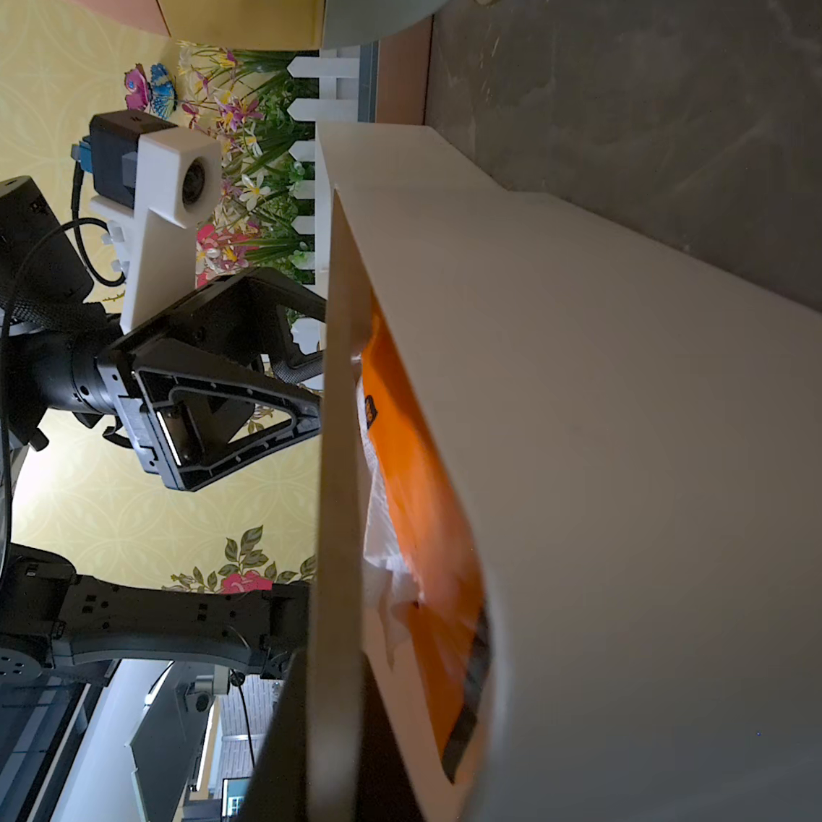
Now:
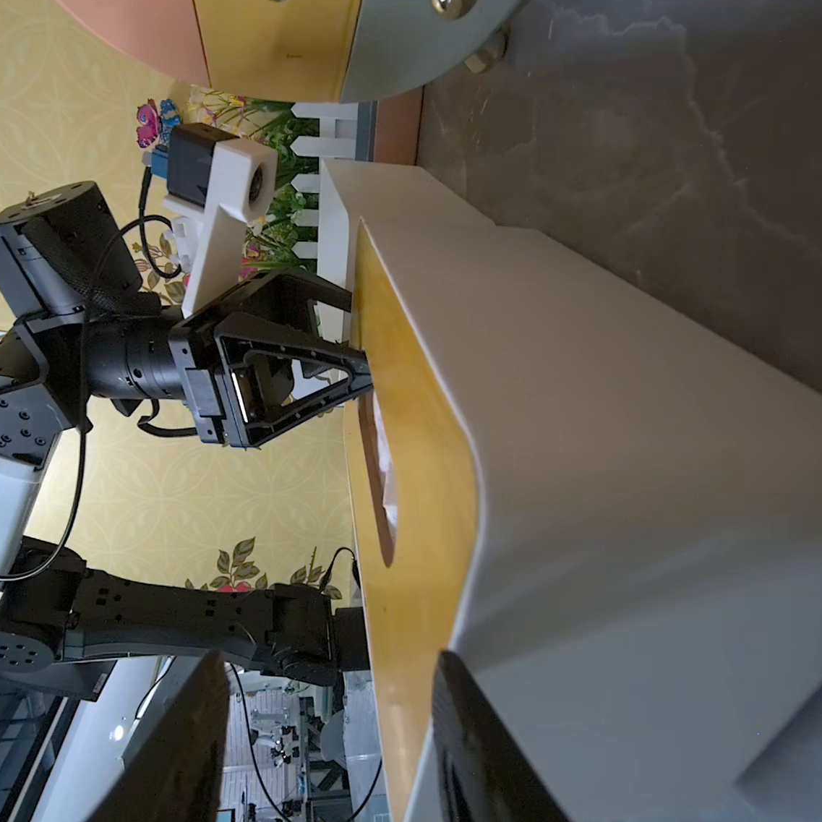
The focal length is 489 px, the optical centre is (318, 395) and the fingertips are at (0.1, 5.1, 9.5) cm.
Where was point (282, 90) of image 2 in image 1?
[262, 41]
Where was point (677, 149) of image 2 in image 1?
[748, 73]
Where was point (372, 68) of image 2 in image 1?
[354, 12]
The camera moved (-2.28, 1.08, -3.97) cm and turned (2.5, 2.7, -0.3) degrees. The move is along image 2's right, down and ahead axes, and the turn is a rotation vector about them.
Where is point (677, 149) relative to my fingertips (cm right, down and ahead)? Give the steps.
Match in image 1: (748, 73)
Lens distortion: small
Corrected for the turn = (748, 73) rotated by (-2.5, -2.7, 0.3) degrees = (700, 116)
Parallax in y = 116 - 149 = -33 px
Pixels from centre = 116 - 395 = -279 px
Depth = (focal length · move down - pixels from centre · move ahead) / parallax = (489 · 1.08 - (-279) · (-3.97)) / (-33) = (528.12 - 1107.63) / (-33) = -579.51 / (-33) = 17.6 cm
Right of the camera ≈ 12.9 cm
Down from the camera ≈ -8.3 cm
Offset = (right, down, depth) - fingertips = (12.9, -8.3, 17.6) - (0.1, 5.1, 9.5) = (12.8, -13.4, 8.1) cm
Between the fingers? no
